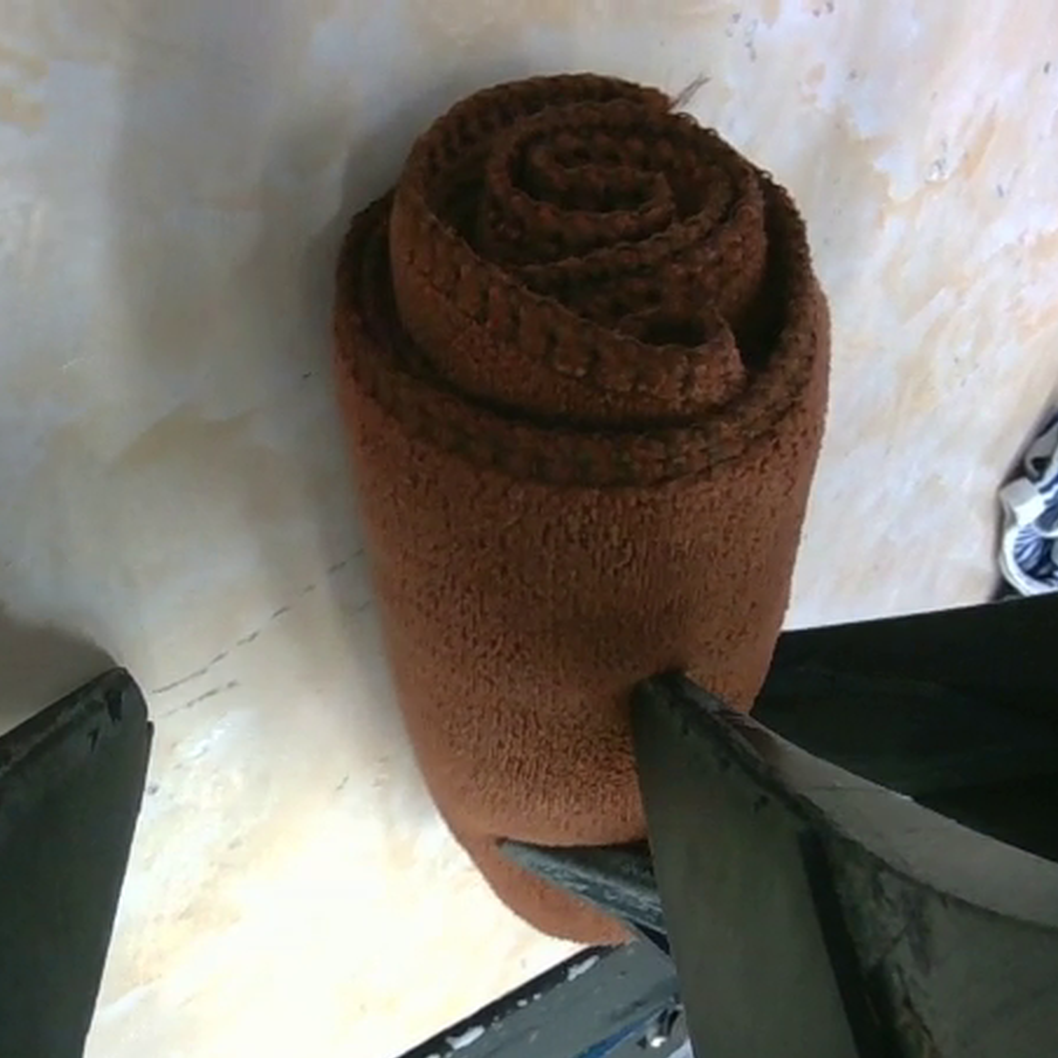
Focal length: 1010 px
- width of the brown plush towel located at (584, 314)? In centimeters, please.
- I'd say 5.8 centimeters.
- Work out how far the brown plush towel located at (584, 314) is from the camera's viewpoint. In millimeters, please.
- Roughly 117 millimeters from the viewpoint.
